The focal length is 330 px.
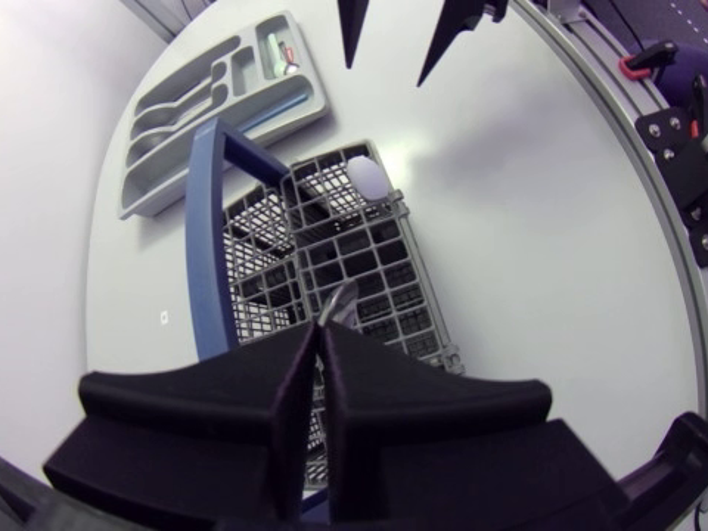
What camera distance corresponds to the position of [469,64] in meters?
0.341

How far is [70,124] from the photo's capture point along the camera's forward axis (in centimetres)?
52.7

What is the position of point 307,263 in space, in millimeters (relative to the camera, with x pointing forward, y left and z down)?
(215, 30, -1)

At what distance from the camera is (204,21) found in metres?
0.608

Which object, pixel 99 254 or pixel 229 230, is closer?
pixel 229 230

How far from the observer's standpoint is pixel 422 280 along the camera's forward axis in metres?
0.189

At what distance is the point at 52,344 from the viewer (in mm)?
413

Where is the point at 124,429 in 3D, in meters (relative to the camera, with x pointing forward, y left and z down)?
(0.035, 0.032, 0.025)

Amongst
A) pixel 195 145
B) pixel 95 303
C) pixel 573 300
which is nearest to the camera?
pixel 195 145

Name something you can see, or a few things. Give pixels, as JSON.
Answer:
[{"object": "thin silver utensil", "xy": [337, 307]}]

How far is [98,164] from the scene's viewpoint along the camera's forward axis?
2.003 feet

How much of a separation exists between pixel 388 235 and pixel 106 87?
0.963 meters

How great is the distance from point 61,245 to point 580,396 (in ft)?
2.771

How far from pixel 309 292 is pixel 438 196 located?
0.593 ft

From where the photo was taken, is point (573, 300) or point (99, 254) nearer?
point (573, 300)

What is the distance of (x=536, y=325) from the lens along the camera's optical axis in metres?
0.266

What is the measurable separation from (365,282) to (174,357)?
32.5cm

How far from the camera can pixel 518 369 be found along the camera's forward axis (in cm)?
26.2
